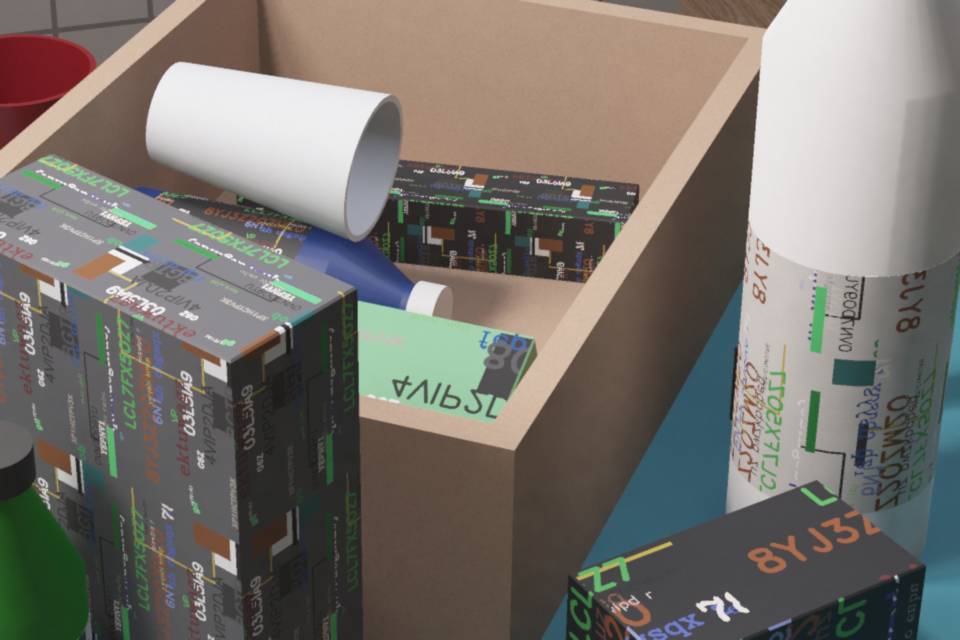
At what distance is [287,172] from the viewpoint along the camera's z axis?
1.131m

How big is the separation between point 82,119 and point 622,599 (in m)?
0.399

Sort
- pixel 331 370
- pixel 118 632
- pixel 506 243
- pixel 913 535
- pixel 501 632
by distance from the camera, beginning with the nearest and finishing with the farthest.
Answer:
pixel 331 370 < pixel 118 632 < pixel 501 632 < pixel 913 535 < pixel 506 243

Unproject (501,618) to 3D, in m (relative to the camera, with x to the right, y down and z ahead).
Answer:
(0.008, 0.117, 0.968)

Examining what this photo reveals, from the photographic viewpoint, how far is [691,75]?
126.0 centimetres

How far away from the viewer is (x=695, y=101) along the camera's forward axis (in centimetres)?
126.7

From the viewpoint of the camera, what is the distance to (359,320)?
3.464 feet

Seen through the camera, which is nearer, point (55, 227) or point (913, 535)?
point (55, 227)

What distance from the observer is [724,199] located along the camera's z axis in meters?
1.191

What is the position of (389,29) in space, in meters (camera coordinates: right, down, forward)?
(-0.048, -0.154, 1.311)

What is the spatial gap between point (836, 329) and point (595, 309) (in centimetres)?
9.9

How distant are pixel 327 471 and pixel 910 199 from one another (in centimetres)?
26.6

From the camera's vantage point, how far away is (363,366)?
1040 millimetres

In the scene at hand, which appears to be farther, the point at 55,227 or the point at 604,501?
the point at 604,501

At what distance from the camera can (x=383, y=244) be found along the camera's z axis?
1.271 m

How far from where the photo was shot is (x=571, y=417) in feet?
3.267

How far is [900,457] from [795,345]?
70 mm
